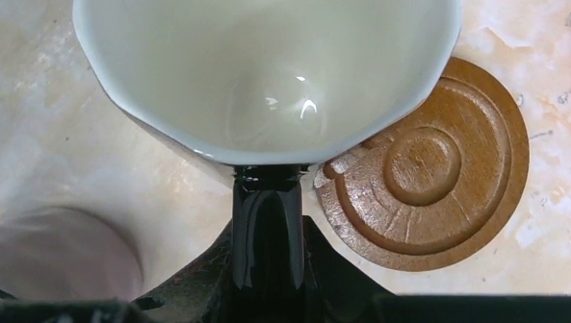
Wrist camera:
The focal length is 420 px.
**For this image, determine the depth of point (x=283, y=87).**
approx. 17.0 centimeters

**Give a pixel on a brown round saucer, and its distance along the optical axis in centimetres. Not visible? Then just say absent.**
(x=428, y=166), 20.9 centimeters

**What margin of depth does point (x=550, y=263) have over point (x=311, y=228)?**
approx. 11.4 centimeters

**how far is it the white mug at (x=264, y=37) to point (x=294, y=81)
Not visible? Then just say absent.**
approx. 2.2 centimeters

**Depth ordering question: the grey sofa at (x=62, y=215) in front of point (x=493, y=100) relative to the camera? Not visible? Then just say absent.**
absent

